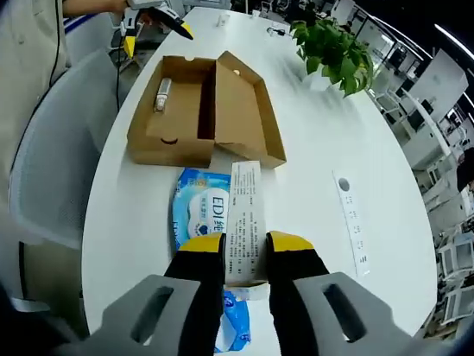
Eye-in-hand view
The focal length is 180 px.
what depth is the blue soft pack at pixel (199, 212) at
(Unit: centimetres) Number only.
26.2
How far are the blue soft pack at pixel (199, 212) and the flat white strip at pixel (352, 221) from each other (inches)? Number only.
14.5
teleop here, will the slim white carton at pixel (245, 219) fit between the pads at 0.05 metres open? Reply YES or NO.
YES
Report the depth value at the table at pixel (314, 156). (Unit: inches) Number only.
18.3
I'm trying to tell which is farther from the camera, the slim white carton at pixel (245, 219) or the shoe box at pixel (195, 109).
shoe box
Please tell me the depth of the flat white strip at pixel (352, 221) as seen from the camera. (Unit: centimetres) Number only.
37.7
